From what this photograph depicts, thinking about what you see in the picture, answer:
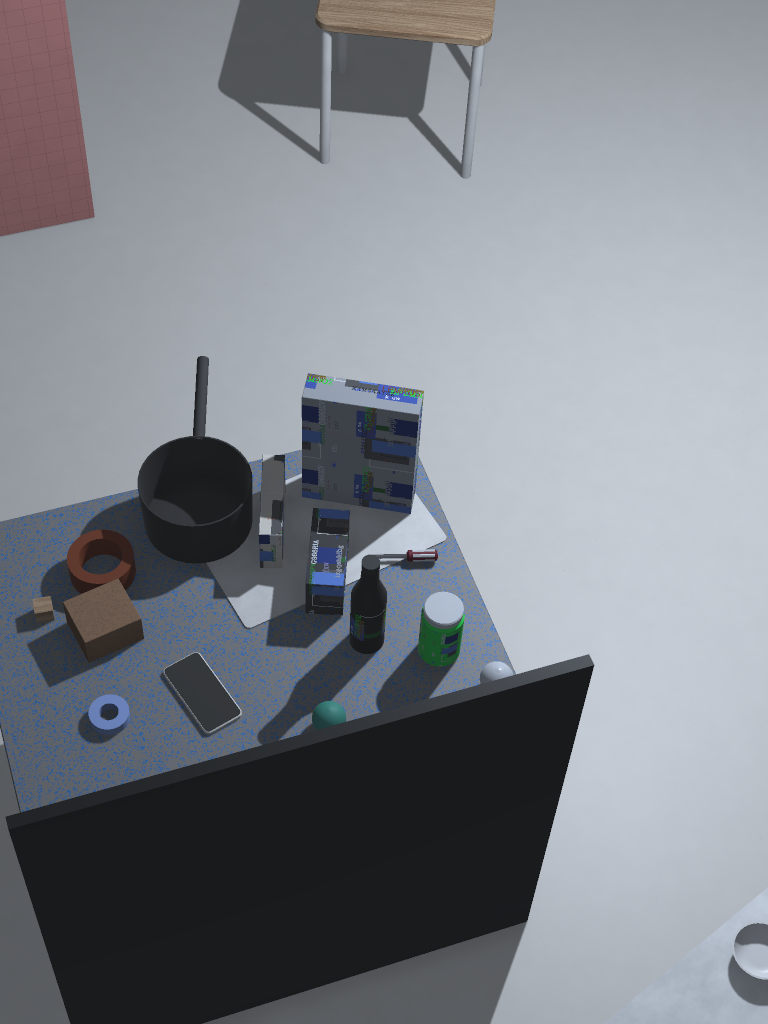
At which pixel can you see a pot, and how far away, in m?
(196, 491), 3.045 m

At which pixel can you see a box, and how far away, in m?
(327, 561), 2.856 m

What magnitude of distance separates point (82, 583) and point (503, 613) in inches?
43.27

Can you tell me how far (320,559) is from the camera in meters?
2.858

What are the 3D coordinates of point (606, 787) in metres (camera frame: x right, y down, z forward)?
(0.452, 0.560, 3.403)

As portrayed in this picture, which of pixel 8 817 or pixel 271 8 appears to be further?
pixel 271 8

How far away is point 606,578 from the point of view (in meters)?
3.713

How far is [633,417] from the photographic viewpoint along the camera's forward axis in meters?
3.996

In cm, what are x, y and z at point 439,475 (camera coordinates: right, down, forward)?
(12.8, -8.4, 386.9)

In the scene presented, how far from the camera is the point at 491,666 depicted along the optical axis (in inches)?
109.83

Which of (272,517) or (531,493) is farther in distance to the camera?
(531,493)

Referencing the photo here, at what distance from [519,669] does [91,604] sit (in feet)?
3.582

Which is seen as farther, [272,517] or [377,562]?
[272,517]

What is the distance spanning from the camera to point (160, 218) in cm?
434.2

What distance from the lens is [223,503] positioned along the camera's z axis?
9.943 feet

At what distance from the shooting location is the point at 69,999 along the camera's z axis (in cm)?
279.6

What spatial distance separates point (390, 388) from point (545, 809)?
75.9 cm

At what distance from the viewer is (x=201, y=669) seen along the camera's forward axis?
281.8 cm

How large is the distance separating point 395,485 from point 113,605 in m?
0.541
